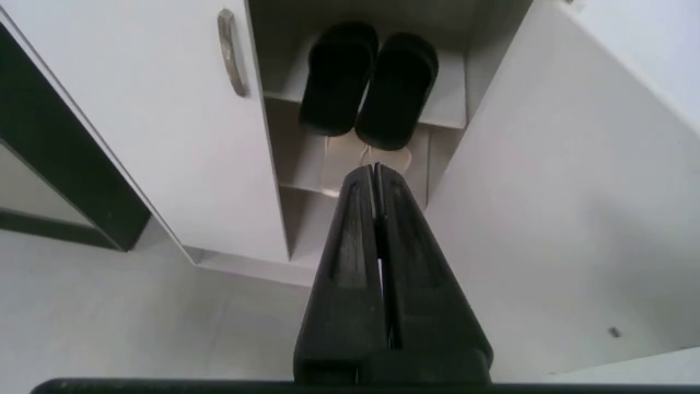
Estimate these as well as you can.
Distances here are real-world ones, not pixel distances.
line length the spot at column 388, row 91 to the spot at column 417, row 99: 4.3cm
depth at the spot at column 380, row 124: 51.0cm
measured depth of the spot at column 381, row 123: 51.1cm
the spot at column 388, row 91 vs the spot at column 223, row 373 farther: the spot at column 223, row 373
Euclidean distance the spot at column 420, row 60 to the spot at column 380, row 124: 12.6cm
Distance (the spot at column 223, row 373, the spot at column 381, row 123): 75.8cm
viewer distance to the spot at column 420, row 60: 54.3cm
lens-to-spot at column 417, row 99 distance: 52.6cm
